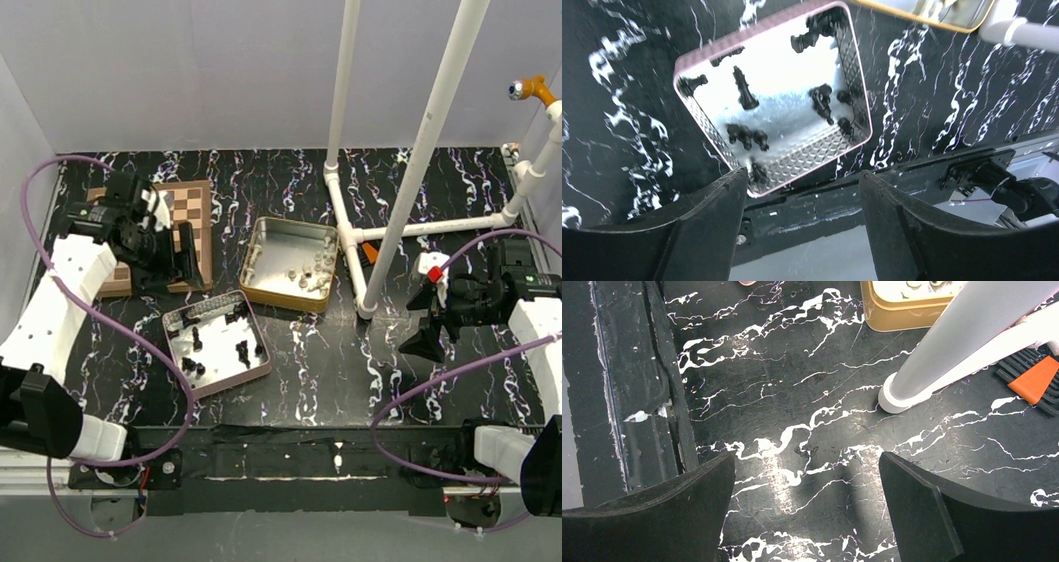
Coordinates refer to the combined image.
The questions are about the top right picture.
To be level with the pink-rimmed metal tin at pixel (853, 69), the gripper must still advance 16.6 cm.
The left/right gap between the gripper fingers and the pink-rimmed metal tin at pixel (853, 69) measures 5.6 cm to the right.
